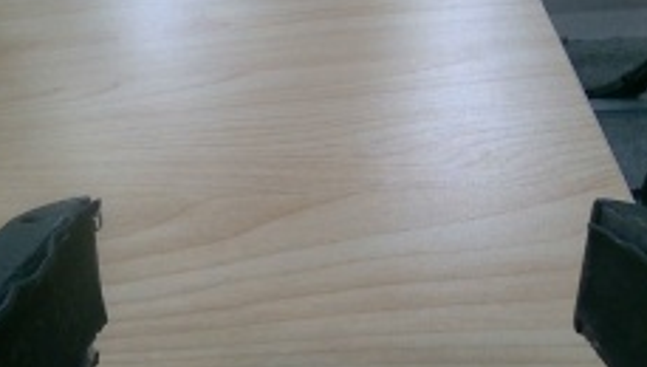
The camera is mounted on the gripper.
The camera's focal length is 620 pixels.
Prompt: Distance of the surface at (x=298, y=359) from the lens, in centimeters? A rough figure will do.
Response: 17

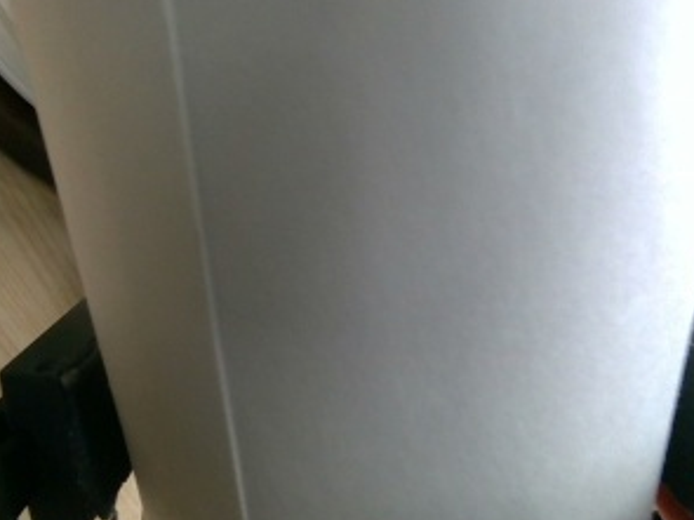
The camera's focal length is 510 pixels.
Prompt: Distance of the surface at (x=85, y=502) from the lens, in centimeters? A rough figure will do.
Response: 7

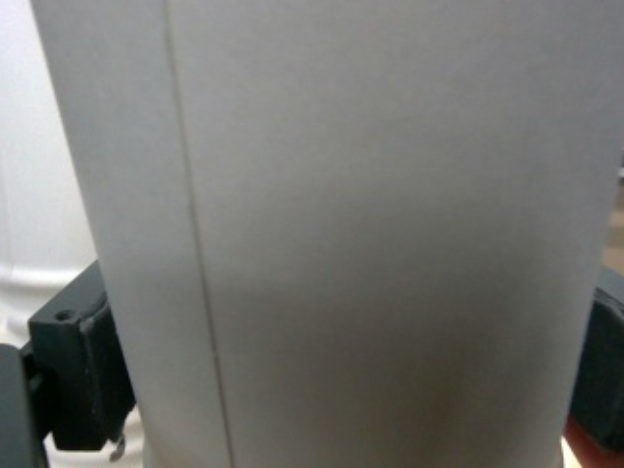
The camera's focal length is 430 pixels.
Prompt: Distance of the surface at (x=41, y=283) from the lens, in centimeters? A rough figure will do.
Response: 13

